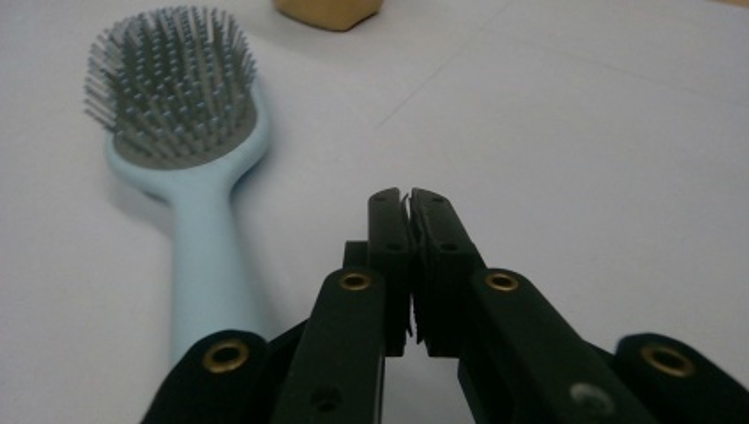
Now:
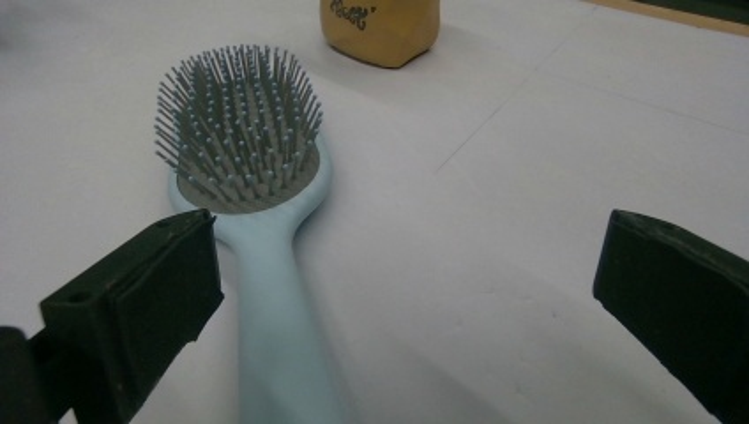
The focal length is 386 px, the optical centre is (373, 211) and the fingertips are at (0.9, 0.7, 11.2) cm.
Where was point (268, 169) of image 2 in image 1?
[200, 123]
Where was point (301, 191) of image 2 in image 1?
[237, 147]
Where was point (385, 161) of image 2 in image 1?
[328, 119]
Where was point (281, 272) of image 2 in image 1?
[215, 222]
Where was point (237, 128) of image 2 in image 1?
[168, 84]
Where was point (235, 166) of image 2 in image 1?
[170, 123]
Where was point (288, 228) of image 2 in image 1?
[225, 182]
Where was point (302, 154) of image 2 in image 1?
[238, 111]
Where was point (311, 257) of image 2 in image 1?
[251, 209]
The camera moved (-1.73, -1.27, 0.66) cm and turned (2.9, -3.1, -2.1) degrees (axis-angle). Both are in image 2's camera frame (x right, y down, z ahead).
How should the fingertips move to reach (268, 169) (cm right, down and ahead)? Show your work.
In image 1: (200, 123)
Lens distortion: small
With the camera's turn undone = (200, 123) rotated by (-2.9, 3.1, 2.1) degrees = (229, 139)
Shift in x = 229 - 268 = -39 px
Pixels from centre = 229 - 373 = -144 px
Depth = (focal length × move right - pixels from centre × move ahead) / shift = (386 × (-1.73) - (-144) × 0.66) / (-39) = (-667.78 - (-95.04)) / (-39) = -572.74 / (-39) = 14.7 cm
Right of the camera = (x - centre x) × depth / focal length = (268 - 373) × 14.7 / 386 = -4.0 cm
Down from the camera = (y - centre y) × depth / focal length = (169 - 211) × 14.7 / 386 = -1.6 cm
From the fingertips = (right, down, depth) - fingertips = (-4.0, -1.6, 14.7) - (0.9, 0.7, 11.2) = (-4.9, -2.3, 3.5) cm
Would the fingertips close on that exact spot? no
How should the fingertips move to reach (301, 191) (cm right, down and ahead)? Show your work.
In image 1: (237, 147)
Lens distortion: small
With the camera's turn undone = (237, 147) rotated by (-2.9, 3.1, 2.1) degrees = (263, 163)
Shift in x = 263 - 301 = -38 px
Pixels from centre = 263 - 373 = -110 px
Depth = (focal length × move right - pixels from centre × move ahead) / shift = (386 × (-1.73) - (-110) × 0.66) / (-38) = (-667.78 - (-72.6)) / (-38) = -595.18 / (-38) = 15.7 cm
Right of the camera = (x - centre x) × depth / focal length = (301 - 373) × 15.7 / 386 = -2.9 cm
Down from the camera = (y - centre y) × depth / focal length = (191 - 211) × 15.7 / 386 = -0.8 cm
From the fingertips = (right, down, depth) - fingertips = (-2.9, -0.8, 15.7) - (0.9, 0.7, 11.2) = (-3.8, -1.5, 4.5) cm
Would the fingertips close on that exact spot? no
